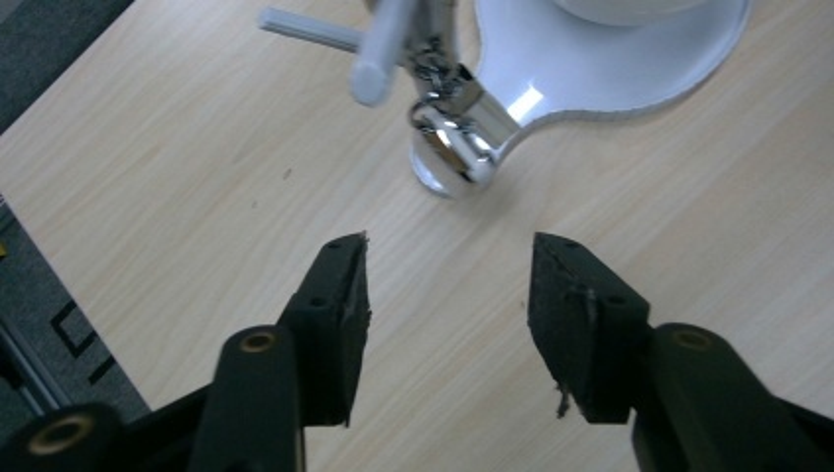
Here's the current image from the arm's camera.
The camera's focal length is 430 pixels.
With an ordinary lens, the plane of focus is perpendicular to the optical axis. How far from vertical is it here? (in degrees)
79
